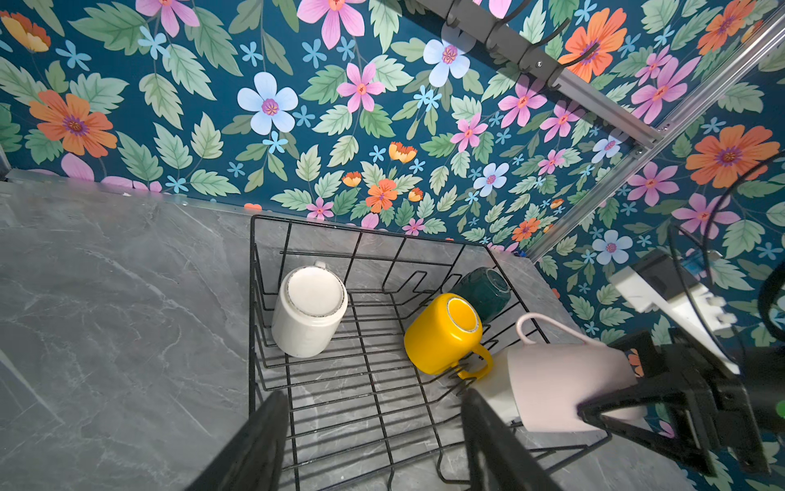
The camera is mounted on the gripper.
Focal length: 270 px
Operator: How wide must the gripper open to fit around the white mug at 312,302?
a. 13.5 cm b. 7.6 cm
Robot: b
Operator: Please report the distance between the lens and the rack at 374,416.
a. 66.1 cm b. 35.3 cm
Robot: b
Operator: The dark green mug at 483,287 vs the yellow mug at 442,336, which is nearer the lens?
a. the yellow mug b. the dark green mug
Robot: a
